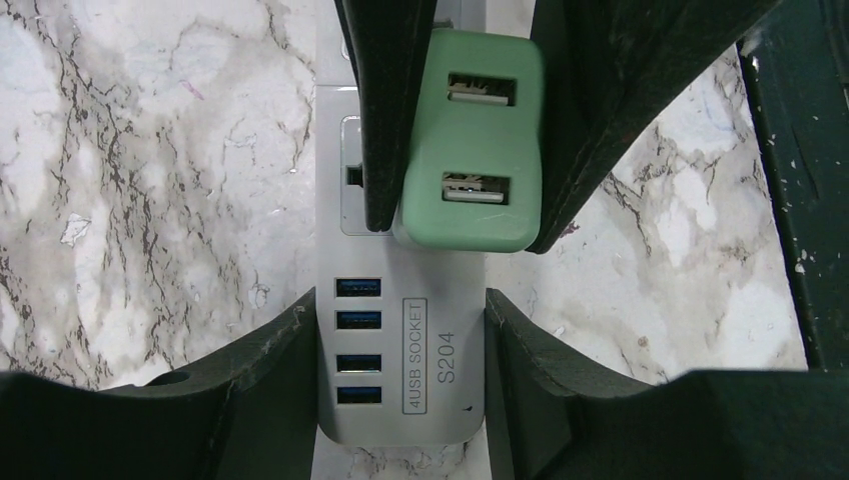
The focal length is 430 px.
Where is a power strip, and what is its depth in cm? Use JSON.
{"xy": [398, 294], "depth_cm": 12.4}
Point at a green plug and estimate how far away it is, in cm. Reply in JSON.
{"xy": [473, 180], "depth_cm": 7.8}
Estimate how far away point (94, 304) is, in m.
0.152
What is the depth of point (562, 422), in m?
0.063
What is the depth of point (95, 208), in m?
0.155
